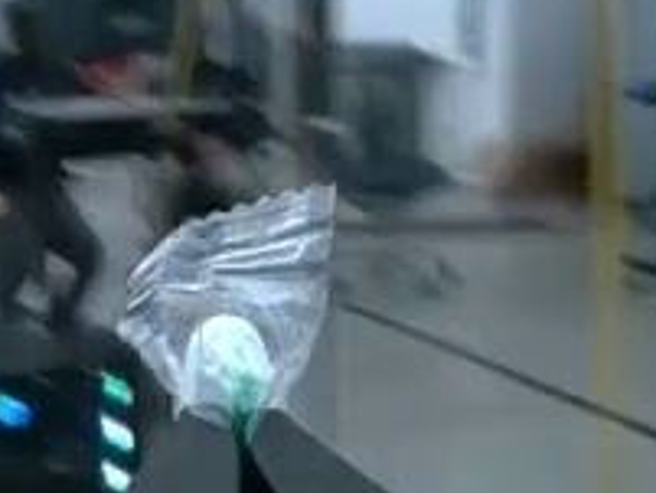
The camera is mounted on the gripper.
Q1. How far back from point (236, 491) is point (504, 324) along the optical axis? (in feet) Format: JSON
A1. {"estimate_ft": 14}

Q2. Is point (651, 399) nearer than 9 ft to the camera or not? Format: JSON
A2. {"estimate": false}

Q3. Tell me the distance between point (504, 465) and point (138, 99). (in feet) Format: JSON
A3. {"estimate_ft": 5}

Q4. How much distance separates the camera from point (504, 465)? (in feet) Format: JSON
A4. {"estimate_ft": 10}

